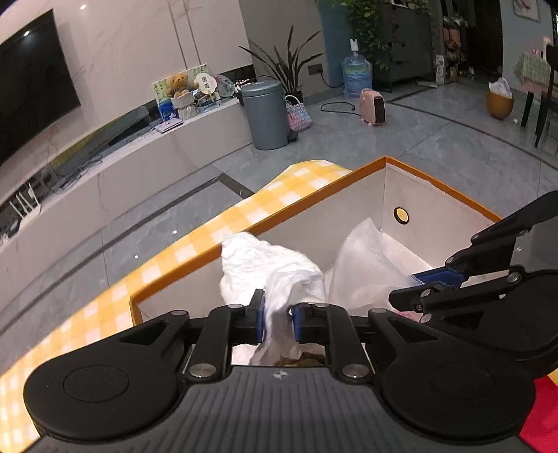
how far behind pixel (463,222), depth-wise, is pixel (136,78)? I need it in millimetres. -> 914
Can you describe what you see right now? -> My black gripper is reaching into an open box holding crumpled white paper or plastic, with a room with potted plants and a water bottle in the background.
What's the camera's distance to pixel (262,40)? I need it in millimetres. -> 1426
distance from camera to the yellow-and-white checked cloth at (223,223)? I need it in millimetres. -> 377
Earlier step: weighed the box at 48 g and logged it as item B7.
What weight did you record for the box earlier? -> 48 g
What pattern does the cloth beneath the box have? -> It has a yellow and white checked pattern.
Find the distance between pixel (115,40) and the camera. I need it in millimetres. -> 904
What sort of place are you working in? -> An indoor room with a tiled floor
